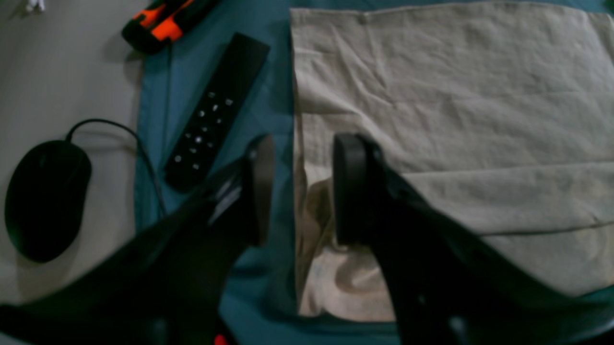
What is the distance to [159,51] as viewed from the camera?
26.5 centimetres

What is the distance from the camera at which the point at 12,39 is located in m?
0.277

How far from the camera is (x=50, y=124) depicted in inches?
10.12

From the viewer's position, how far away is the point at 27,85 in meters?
0.266

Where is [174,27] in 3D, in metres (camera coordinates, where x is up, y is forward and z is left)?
(0.143, 0.249, 0.132)

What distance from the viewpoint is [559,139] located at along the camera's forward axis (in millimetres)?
241

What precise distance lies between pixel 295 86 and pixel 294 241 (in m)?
0.147

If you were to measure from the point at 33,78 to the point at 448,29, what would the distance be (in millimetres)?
433

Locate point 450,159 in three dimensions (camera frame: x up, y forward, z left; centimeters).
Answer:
(1.5, 24.0, -12.8)

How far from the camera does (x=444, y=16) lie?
0.264 m

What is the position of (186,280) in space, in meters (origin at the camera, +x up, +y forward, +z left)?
(-0.028, 0.068, 0.033)

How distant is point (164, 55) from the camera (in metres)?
0.265

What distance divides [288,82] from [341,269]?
0.183 meters

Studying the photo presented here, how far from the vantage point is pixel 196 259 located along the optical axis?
0.072 meters

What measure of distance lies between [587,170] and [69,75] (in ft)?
1.692

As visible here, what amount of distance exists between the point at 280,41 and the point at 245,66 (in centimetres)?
4.8

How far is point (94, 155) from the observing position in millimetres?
250

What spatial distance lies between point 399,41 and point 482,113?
4.18 inches
